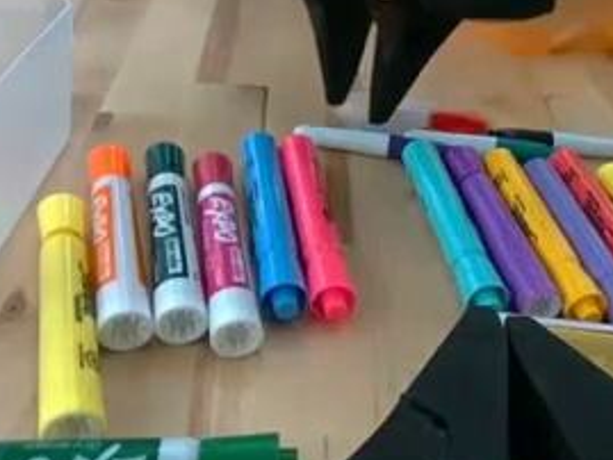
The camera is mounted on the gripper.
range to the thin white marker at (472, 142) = 39 centimetres
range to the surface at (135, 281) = 29 centimetres
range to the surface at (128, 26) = 54 centimetres
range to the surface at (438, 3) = 36 centimetres
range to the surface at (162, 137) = 42 centimetres
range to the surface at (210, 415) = 26 centimetres
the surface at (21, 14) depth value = 39 centimetres
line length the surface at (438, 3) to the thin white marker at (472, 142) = 8 centimetres
